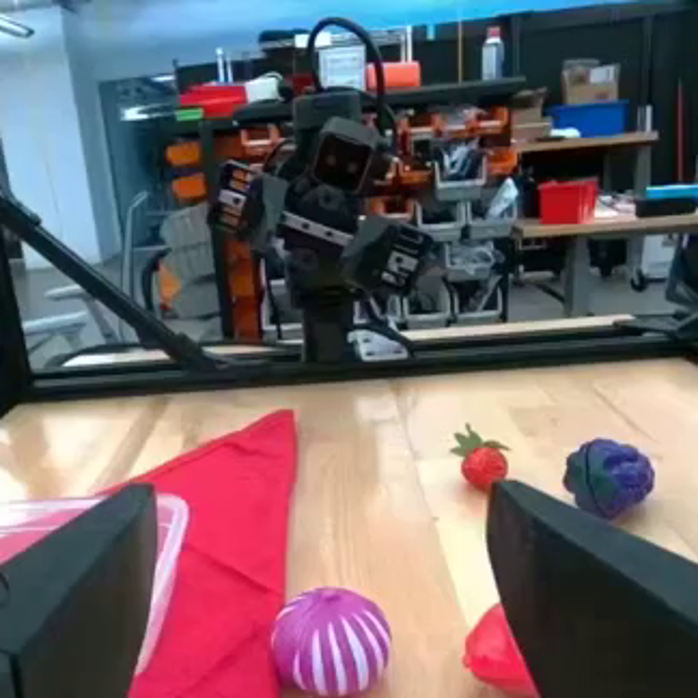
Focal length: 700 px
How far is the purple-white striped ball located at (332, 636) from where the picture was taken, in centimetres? About 31.2 cm
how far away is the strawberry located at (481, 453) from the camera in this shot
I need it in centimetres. About 49.2 cm
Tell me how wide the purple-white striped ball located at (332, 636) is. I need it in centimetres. About 5.4 cm
